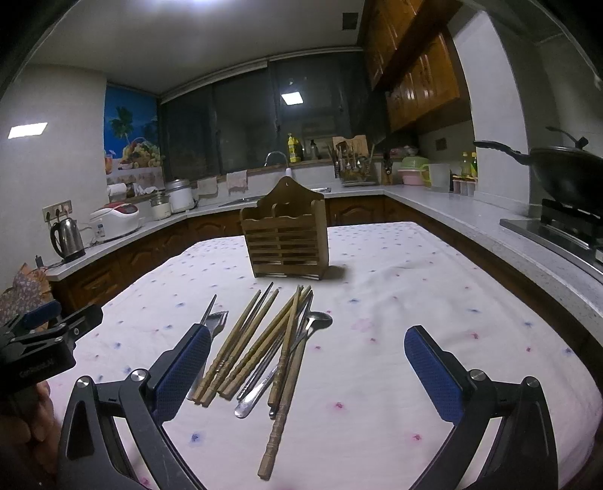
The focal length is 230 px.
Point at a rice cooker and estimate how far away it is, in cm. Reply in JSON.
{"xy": [116, 220], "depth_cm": 99.8}
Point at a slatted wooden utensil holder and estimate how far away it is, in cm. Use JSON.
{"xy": [285, 228], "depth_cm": 40.0}
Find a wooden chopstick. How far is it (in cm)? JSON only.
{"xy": [229, 342], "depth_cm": 26.3}
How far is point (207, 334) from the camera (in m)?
0.095
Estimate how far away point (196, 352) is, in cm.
8.4
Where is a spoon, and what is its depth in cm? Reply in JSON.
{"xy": [319, 320], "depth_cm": 29.5}
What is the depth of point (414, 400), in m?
0.157
